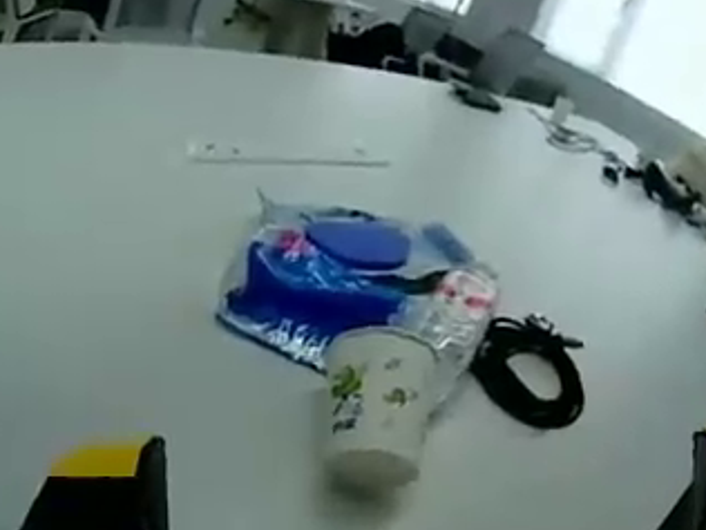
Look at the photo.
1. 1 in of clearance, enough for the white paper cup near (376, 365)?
no
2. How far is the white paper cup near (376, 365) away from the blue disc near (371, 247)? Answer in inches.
8.3 in
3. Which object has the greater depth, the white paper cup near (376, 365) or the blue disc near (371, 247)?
the blue disc
